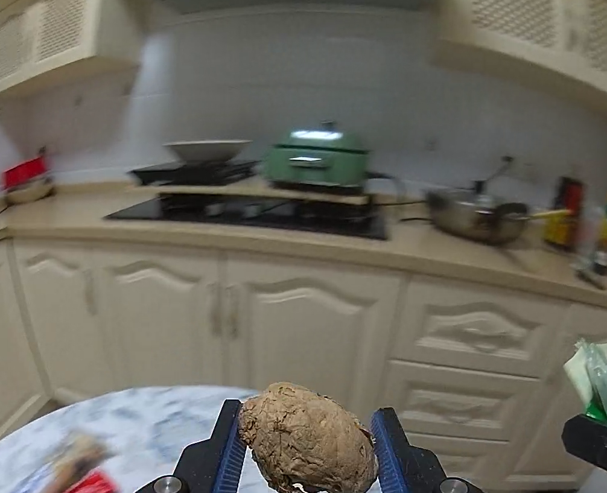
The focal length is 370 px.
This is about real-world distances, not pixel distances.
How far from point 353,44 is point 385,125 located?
32.0 centimetres

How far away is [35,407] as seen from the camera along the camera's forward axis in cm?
107.7

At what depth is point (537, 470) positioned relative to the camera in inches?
33.81

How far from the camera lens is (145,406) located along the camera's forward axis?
1.137 ft

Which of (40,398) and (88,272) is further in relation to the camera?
(40,398)

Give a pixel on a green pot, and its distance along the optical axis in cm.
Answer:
[319,158], 86.2 cm

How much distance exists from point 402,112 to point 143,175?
0.853 metres

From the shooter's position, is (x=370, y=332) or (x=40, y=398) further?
(x=40, y=398)

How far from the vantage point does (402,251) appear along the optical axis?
78.6 centimetres

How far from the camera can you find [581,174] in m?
1.121

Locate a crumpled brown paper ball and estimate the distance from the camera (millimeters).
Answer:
(310, 448), 92 millimeters

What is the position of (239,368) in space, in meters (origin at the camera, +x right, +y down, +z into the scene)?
(-0.168, 0.313, 0.940)

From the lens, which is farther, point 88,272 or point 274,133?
point 274,133

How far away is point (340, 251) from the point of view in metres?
0.808

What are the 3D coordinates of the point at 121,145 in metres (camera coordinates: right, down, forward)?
(-0.761, -0.461, 1.456)

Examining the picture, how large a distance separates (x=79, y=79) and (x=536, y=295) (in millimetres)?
1822

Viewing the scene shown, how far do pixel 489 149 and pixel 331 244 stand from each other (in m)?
0.784

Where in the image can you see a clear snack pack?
[60, 478]

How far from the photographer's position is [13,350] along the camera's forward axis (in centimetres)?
100.2

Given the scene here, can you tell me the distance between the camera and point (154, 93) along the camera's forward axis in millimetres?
1381
